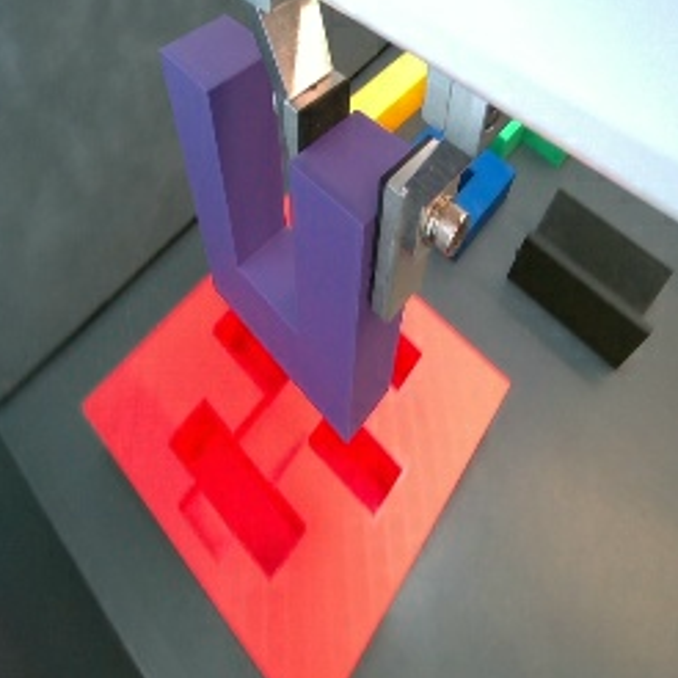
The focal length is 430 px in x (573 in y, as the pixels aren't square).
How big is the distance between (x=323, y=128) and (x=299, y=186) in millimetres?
18

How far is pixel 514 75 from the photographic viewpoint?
2.73 inches

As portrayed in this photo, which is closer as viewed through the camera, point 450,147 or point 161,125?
point 450,147

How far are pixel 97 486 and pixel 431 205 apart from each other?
0.33 meters

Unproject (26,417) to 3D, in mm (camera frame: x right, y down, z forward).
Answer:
(-268, 51, 358)

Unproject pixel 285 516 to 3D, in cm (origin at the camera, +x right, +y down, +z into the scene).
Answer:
(-4.1, 10.1, 32.7)

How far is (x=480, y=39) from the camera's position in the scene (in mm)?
70

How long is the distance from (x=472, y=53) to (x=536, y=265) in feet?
1.25

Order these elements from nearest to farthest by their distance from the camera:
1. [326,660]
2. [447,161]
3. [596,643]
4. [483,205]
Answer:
[447,161] < [326,660] < [596,643] < [483,205]

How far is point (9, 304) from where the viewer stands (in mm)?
354

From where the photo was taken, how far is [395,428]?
1.040 ft

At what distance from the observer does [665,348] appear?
1.388 feet

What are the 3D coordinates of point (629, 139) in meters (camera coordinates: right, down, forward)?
(0.042, -0.022, 0.063)

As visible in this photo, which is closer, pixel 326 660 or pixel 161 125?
pixel 326 660

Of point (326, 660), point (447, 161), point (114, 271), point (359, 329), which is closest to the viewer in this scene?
point (447, 161)

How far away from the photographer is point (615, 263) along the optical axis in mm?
434

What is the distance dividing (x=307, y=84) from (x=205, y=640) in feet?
0.95

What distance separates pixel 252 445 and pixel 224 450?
0.04 meters

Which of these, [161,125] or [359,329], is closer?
[359,329]

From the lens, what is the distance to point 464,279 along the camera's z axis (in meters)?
0.44

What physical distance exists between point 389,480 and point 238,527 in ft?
0.39

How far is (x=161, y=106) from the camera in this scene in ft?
1.36

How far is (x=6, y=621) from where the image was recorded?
0.24 meters
